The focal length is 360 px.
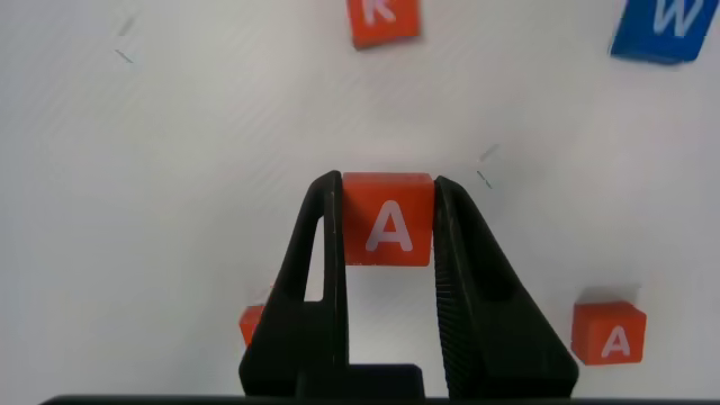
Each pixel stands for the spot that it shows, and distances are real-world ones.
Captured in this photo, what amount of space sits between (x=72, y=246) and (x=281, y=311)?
7.09 inches

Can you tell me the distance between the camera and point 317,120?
180 mm

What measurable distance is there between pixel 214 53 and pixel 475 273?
15.5 centimetres

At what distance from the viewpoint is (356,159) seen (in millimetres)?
184

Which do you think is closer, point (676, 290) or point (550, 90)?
point (550, 90)

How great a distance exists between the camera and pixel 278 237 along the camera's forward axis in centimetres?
19.3

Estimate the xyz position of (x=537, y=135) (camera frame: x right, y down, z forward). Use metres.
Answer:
(0.092, -0.033, 0.181)

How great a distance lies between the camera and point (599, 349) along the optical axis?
0.633 feet

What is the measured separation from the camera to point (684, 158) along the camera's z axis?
0.599ft

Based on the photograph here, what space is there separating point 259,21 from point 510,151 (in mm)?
137

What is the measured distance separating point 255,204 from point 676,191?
0.718ft

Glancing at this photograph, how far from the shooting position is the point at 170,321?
0.204 meters

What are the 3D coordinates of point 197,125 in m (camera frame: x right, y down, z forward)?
(-0.078, -0.038, 0.181)

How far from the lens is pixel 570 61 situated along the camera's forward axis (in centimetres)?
17.3

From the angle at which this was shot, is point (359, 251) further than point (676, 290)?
No

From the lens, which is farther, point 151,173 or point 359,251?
point 151,173

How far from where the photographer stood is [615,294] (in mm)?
200
